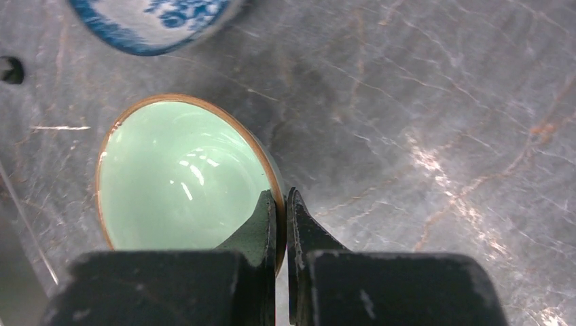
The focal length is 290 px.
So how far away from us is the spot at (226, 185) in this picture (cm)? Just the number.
17.4
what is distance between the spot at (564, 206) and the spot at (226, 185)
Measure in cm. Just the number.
18.3
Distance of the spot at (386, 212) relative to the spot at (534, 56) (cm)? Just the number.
11.0
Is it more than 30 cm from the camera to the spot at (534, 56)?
no
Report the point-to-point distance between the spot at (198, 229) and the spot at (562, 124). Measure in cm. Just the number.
20.6
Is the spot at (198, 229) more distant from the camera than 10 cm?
yes
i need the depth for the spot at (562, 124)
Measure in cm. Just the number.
14.7
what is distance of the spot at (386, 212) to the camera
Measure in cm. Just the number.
18.1
